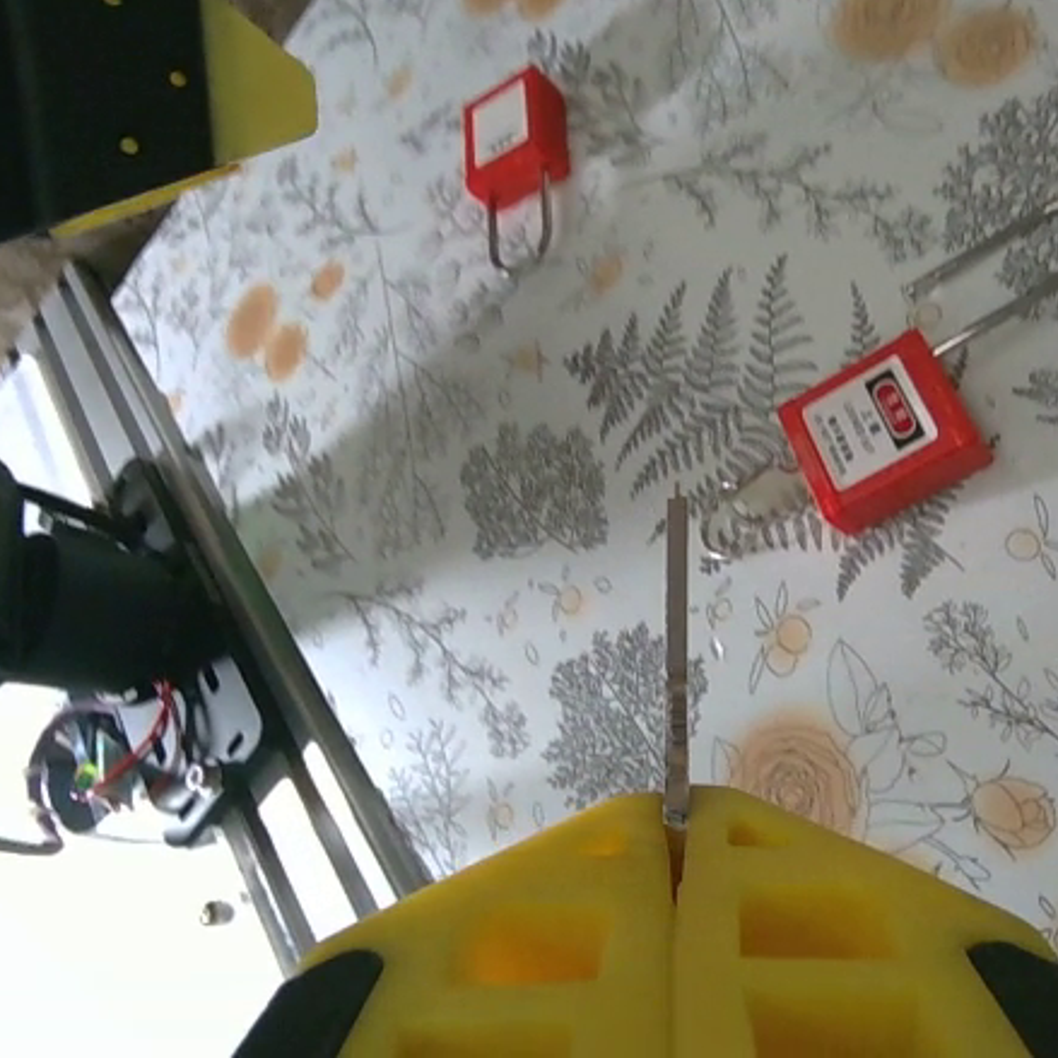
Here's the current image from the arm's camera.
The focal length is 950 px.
To keep a tool well away from the red padlock at [516, 124], on which side of the white label at [863, 425] should it wait, right or left in the image?
A: left
B: right
B
Along the camera's left-right direction, which way would the white label at [863, 425] have to move to get farther from the red padlock at [516, 124]: right or left?
A: left
B: right
B
Sorting objects by depth in ascending order, with depth measured from the camera, which comes first, the white label at [863, 425] or the red padlock at [516, 124]?
A: the white label
B: the red padlock
A
